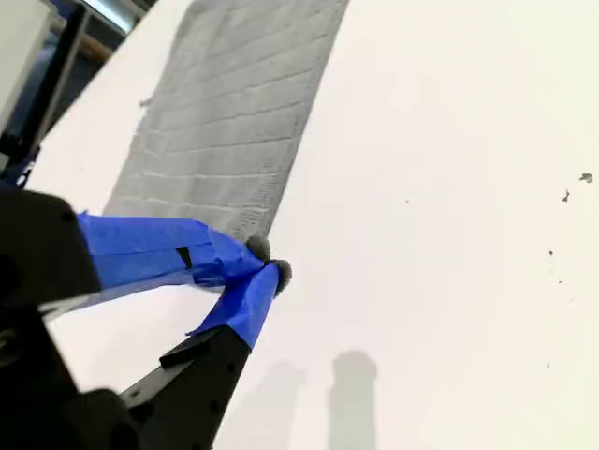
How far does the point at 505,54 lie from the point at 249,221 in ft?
0.540

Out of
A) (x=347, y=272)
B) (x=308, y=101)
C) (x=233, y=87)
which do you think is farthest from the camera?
(x=233, y=87)

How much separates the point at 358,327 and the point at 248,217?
4.47 inches

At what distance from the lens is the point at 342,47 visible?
0.272 meters

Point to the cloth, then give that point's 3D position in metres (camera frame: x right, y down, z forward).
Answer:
(240,103), at (-0.050, -0.097, 0.340)

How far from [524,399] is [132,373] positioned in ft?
0.814

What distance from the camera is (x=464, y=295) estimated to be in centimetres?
16.1

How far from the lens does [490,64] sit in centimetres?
19.0

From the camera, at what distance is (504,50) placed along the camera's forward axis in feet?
0.616

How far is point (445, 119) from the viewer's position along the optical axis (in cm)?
19.5

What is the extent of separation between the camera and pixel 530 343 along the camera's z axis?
14.1cm

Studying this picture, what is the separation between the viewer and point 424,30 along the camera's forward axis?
22.7 centimetres

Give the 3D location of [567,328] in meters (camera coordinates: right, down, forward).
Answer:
(0.084, 0.033, 0.135)

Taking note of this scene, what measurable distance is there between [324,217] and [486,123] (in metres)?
0.090

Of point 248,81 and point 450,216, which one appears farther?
point 248,81

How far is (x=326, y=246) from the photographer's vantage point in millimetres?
217

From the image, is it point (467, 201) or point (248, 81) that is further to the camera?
point (248, 81)

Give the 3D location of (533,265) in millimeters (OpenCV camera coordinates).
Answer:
(80, 14, 148)
